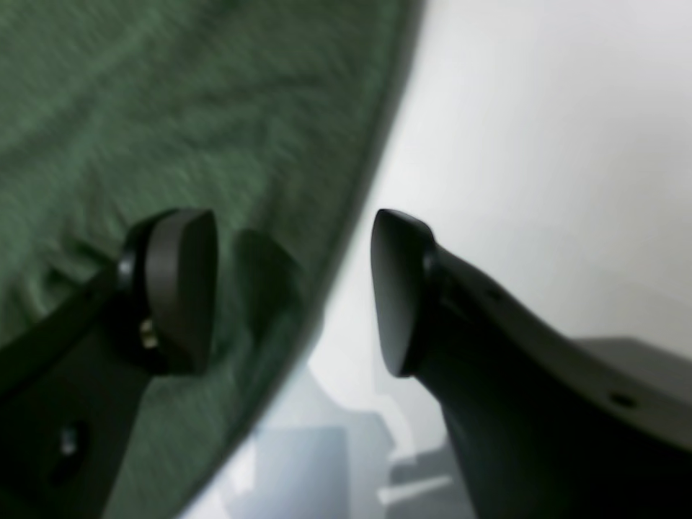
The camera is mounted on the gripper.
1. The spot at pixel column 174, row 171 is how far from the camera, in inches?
5.8 inches
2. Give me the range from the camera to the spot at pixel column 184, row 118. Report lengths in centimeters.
14.5 centimeters
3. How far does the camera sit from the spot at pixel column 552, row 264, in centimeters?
10.9 centimeters
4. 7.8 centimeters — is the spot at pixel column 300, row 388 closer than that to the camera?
no
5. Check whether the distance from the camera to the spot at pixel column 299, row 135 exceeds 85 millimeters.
yes
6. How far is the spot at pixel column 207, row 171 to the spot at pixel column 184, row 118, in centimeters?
2.3 centimeters
